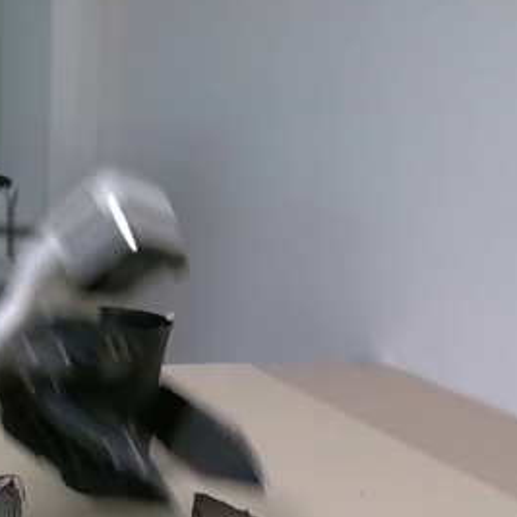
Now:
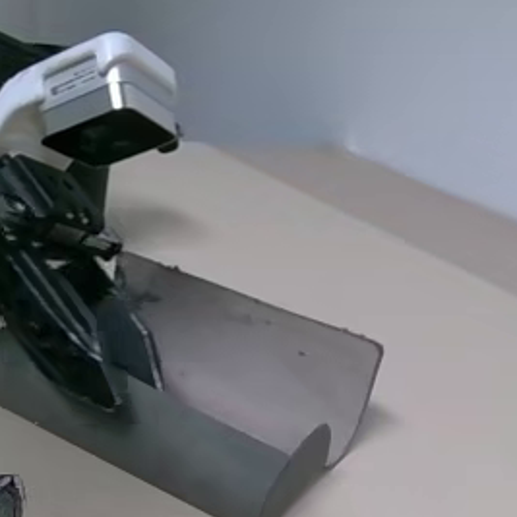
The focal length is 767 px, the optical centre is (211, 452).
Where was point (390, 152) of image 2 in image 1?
[428, 364]
